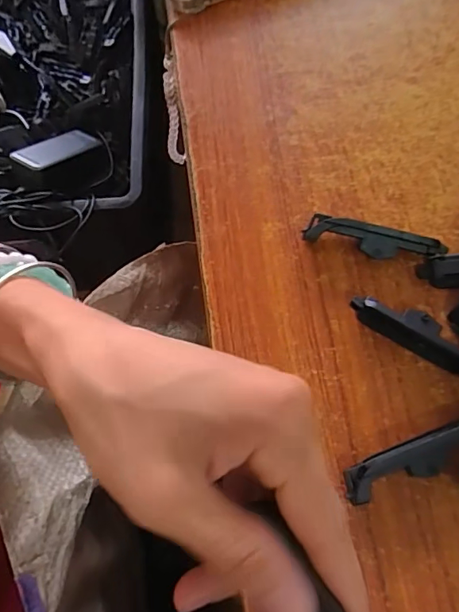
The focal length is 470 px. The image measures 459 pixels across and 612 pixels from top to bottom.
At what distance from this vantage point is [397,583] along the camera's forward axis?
21.2 centimetres

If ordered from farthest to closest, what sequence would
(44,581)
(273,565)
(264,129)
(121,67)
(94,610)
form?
(121,67)
(94,610)
(264,129)
(44,581)
(273,565)

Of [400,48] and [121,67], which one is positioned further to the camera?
[121,67]

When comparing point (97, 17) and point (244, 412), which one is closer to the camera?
point (244, 412)

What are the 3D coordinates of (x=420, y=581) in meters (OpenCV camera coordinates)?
(0.087, 0.126, 0.213)

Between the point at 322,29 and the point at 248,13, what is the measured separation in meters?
0.052

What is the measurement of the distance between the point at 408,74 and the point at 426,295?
15.3 cm

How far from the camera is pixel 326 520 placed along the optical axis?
13.5 cm

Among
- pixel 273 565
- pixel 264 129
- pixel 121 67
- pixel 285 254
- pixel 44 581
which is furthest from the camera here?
pixel 121 67

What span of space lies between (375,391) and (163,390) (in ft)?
0.479

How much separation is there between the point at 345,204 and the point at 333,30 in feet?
0.438

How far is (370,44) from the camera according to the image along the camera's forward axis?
12.70 inches

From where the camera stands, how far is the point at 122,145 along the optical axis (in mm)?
720

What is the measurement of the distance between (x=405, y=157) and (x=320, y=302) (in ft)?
0.360

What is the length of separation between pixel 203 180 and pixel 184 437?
195mm

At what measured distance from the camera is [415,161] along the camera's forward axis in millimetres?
291

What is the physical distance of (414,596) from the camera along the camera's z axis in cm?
21.1

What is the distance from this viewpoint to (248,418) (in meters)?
0.131

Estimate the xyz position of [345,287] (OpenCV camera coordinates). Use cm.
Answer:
(6.5, -1.0, 26.3)

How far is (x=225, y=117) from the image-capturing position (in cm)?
30.4

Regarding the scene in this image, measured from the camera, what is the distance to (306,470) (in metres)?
0.134

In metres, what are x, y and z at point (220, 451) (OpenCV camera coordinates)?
(-0.003, 0.042, 0.133)

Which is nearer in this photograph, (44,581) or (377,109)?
(44,581)
